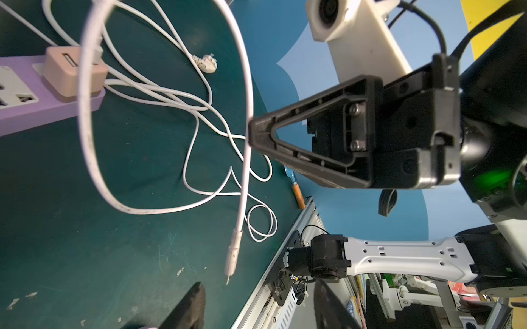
The lateral shift required before the jaws line up with the white plug seen at (207, 64) is 116 mm to the left.
The scene depth at the white plug seen at (207, 64) is 408 mm.
